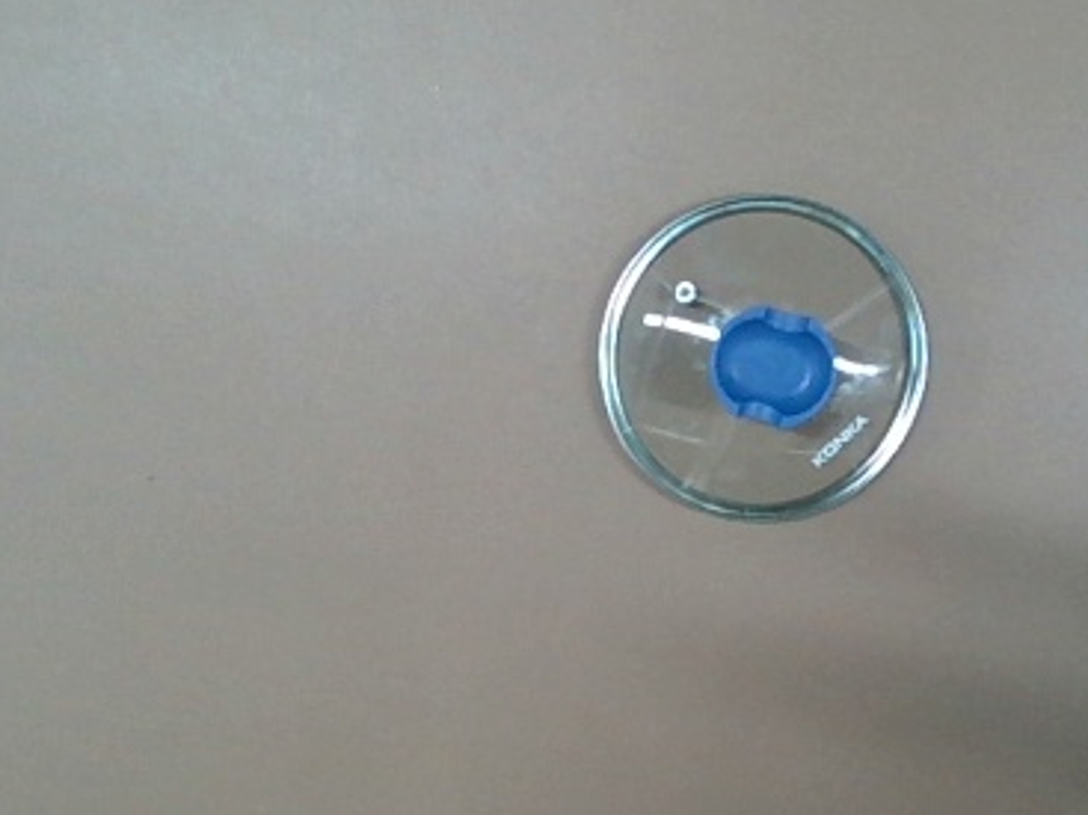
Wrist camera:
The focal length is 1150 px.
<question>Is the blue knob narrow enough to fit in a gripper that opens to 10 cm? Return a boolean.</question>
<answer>True</answer>
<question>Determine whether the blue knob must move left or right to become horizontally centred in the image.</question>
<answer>Left.</answer>
